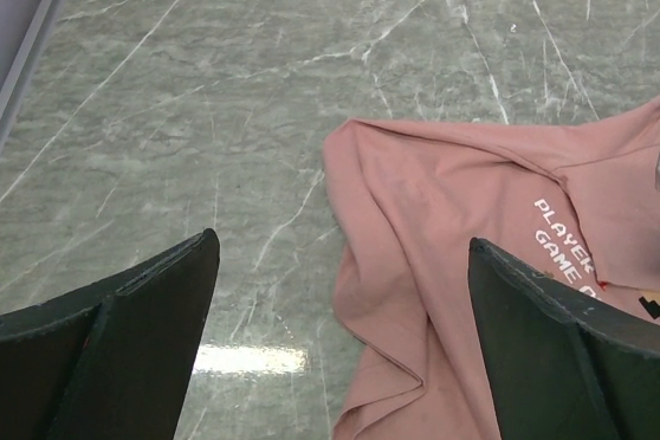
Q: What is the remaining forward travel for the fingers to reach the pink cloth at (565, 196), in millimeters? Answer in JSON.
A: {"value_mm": 202}
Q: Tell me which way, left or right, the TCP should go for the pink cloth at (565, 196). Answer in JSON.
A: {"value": "right"}
